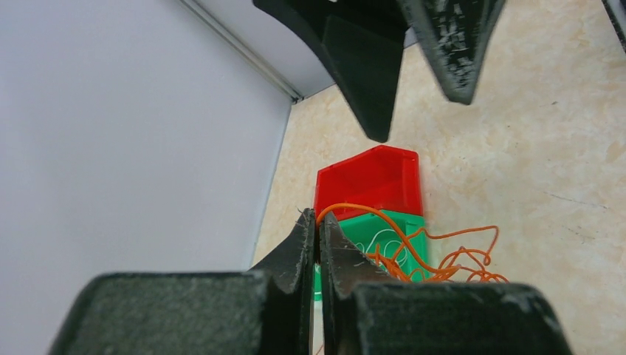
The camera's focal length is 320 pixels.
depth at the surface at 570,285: 14 inches
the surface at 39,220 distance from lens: 20 inches
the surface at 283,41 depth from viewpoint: 34 inches
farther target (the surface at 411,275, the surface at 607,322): the surface at 411,275
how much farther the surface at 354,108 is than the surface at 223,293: 6 inches
